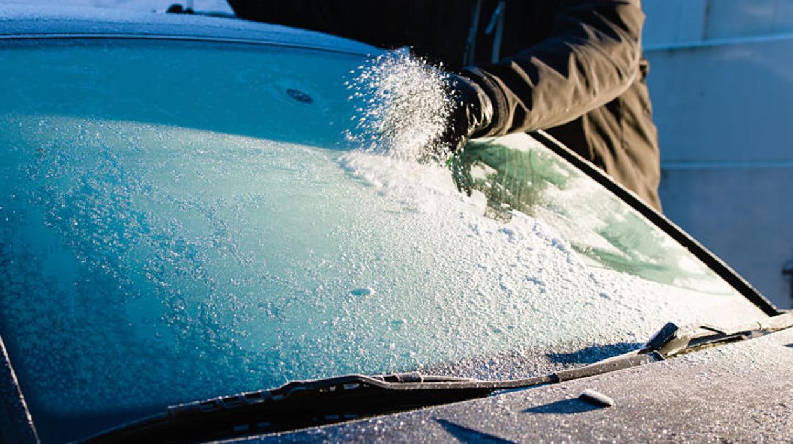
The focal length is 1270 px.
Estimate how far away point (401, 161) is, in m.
1.915
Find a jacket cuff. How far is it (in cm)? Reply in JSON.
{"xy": [494, 99], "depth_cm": 210.4}
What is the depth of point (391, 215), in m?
1.783
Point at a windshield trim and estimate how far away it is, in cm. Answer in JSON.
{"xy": [659, 223], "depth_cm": 220.3}
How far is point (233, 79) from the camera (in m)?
1.946
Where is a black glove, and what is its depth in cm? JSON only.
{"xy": [464, 115], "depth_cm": 204.0}
